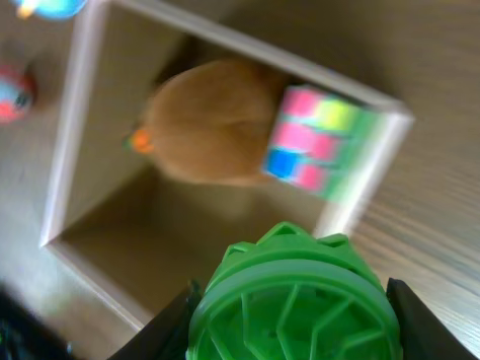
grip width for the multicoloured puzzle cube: 5.1 centimetres
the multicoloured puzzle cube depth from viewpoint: 19.1 centimetres
